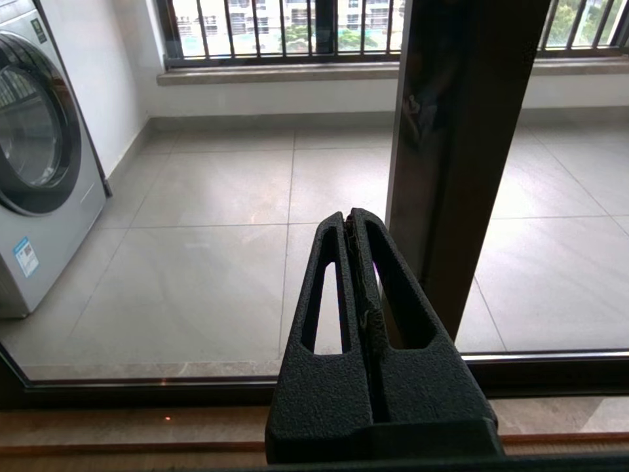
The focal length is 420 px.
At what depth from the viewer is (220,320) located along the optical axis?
1.25m

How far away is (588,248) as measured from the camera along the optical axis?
147.1 cm

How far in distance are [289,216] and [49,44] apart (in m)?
0.96

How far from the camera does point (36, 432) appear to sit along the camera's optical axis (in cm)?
94.4

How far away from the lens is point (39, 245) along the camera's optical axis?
1.24m

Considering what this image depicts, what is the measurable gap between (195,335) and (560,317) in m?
1.08

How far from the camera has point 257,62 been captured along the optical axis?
224.6 centimetres

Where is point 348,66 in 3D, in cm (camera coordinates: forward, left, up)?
(214.8, -17.1, 86.3)

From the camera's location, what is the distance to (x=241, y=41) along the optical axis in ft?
7.27

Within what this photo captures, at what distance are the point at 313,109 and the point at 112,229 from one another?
3.822 feet

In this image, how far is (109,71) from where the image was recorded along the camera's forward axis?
71.37 inches

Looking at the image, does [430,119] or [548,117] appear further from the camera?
[548,117]

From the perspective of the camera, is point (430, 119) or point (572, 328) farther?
point (572, 328)

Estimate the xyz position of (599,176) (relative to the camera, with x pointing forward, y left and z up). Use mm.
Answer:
(1807, -1231, 256)

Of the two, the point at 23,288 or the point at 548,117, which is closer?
the point at 23,288

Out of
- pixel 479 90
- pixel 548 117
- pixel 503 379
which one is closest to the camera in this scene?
pixel 479 90

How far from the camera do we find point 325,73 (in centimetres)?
210.9

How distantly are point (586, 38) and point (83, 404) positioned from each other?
268.9 cm

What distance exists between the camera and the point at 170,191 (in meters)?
1.78

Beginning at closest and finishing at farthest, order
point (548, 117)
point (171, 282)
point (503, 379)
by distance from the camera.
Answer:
point (503, 379)
point (171, 282)
point (548, 117)

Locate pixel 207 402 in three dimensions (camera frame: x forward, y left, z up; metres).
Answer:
(0.962, 0.247, -0.384)

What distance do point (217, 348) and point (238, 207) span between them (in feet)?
2.14

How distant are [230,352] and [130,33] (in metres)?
1.61
